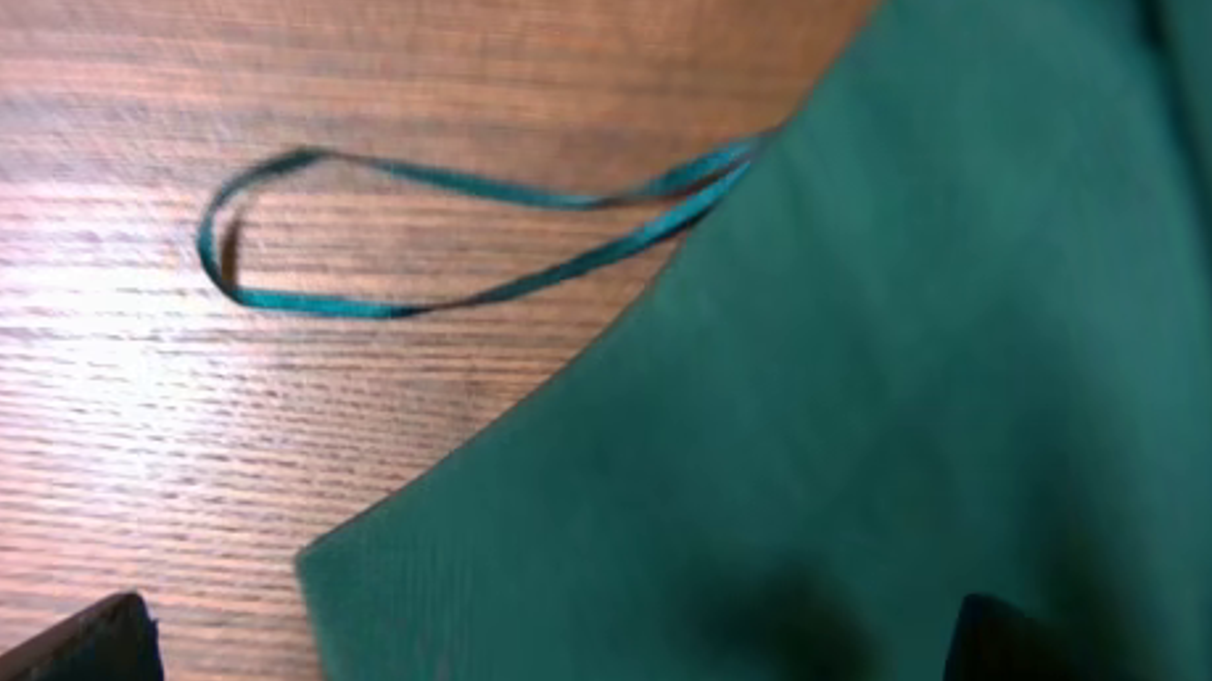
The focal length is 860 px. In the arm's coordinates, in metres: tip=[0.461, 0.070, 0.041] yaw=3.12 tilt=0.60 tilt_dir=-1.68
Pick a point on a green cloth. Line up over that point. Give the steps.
Green cloth: at (1002, 368)
Where the gripper would land: (536, 575)
Gap right in the image ≈ 0.081 m
Gap up in the image ≈ 0.036 m
Image right, in the arm's axes = (cos(yaw), sin(yaw)) = (cos(3.12), sin(3.12)) = (-1.000, 0.022)
Image up, in the arm's axes = (-sin(yaw), cos(yaw)) = (-0.022, -1.000)
Move = gap right × image right + gap up × image up = 0.081 × (-1.000, 0.022) + 0.036 × (-0.022, -1.000) = (-0.082, -0.034) m
Target = tip + move = (0.461, 0.070) + (-0.082, -0.034) = (0.379, 0.036) m
Length of the move = √((-0.082)² + (-0.034)²) = 0.089 m
Lined up before the move (within 0.02 m)? 0.089 ≥ 0.02, so no
